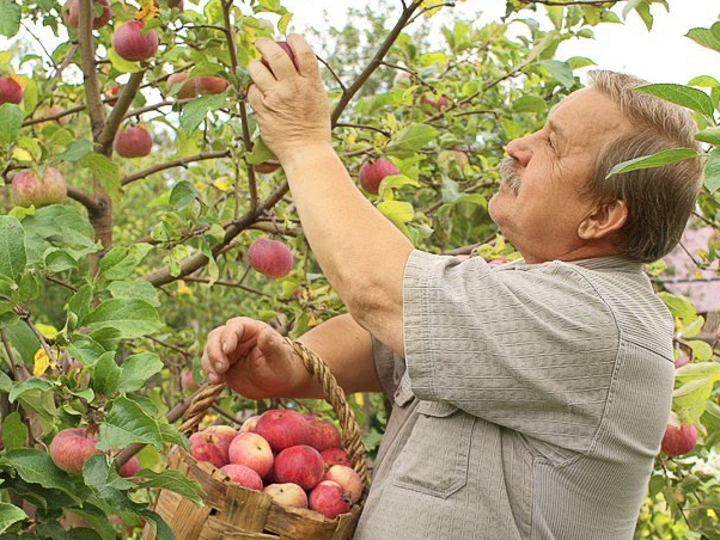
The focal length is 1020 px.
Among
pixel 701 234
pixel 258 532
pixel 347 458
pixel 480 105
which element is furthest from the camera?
pixel 701 234

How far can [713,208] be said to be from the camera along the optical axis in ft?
7.63

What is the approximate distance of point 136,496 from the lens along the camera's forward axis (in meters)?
1.35

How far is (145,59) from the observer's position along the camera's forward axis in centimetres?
198

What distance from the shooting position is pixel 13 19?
1978mm

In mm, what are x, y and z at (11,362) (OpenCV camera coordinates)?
(-515, 137, 1511)

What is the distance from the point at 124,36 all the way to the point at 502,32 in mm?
1164

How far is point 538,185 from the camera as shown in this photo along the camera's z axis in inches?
61.1

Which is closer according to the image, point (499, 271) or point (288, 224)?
point (499, 271)

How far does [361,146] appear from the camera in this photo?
240cm

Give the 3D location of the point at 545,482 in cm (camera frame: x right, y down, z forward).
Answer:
(26, 29, 140)

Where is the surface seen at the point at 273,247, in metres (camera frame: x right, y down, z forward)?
(-0.19, -0.05, 2.18)

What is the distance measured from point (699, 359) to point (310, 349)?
916mm

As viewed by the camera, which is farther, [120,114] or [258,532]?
[120,114]

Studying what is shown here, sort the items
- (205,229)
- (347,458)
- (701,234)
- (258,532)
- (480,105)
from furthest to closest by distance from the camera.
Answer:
(701,234)
(480,105)
(205,229)
(347,458)
(258,532)

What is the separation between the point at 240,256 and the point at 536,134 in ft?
3.70

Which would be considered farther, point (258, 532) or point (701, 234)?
point (701, 234)

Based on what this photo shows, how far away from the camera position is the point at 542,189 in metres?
1.55

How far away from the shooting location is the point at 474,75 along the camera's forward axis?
9.83ft

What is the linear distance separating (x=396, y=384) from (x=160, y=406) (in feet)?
1.65

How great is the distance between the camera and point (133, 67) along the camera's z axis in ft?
6.87

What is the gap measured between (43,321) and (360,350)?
3.47 metres

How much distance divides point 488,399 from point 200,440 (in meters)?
0.51
